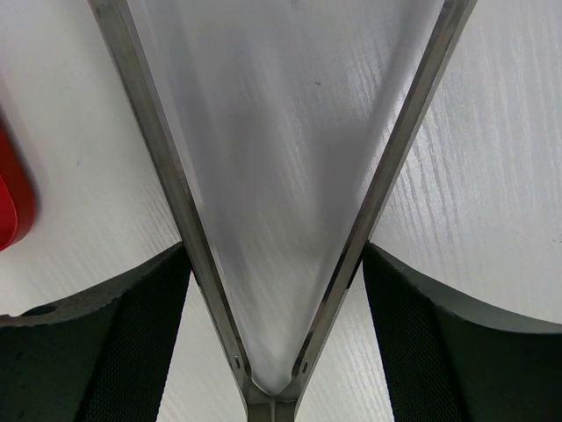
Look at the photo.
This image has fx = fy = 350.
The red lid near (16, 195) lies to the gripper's left.
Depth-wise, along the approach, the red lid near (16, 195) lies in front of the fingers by 1.1 centimetres.
